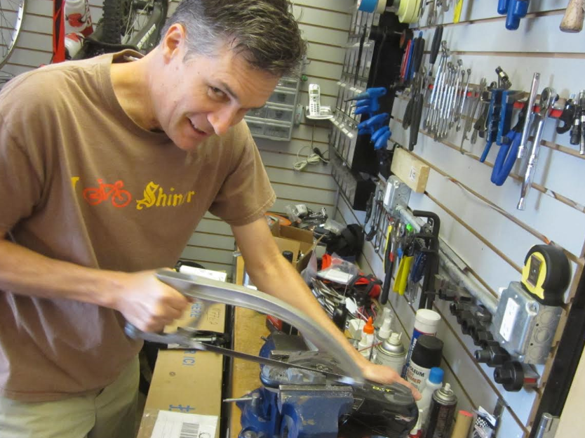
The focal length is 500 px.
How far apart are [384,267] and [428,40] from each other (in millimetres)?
926

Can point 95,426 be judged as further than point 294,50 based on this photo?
Yes

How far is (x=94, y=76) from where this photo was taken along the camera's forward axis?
42.9 inches

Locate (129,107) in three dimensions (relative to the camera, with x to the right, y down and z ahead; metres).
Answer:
(-0.36, -0.25, 1.13)

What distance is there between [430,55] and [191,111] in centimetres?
120

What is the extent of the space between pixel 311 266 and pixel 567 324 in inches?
52.3

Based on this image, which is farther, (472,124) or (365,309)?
(365,309)

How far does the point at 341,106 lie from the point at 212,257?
1473mm

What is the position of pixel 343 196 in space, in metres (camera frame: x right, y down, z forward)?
(0.33, -0.15, 3.23)

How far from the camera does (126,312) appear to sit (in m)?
0.98

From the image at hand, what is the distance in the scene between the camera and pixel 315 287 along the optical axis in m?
2.18

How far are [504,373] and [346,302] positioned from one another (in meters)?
1.01

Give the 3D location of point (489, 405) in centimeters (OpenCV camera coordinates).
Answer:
(51, 48, 129)

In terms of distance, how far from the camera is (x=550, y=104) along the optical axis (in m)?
1.05

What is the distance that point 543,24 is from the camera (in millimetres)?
1180

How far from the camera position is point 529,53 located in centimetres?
123

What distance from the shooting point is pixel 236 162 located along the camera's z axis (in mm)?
1360

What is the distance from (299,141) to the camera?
3460mm

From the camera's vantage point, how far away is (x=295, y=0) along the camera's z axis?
125 inches

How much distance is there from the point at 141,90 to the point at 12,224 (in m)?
0.39

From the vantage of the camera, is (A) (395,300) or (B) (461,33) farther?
(A) (395,300)

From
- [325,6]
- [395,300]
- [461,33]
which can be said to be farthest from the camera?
[325,6]

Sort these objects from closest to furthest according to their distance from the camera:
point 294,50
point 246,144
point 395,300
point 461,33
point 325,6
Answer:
point 294,50 → point 246,144 → point 461,33 → point 395,300 → point 325,6
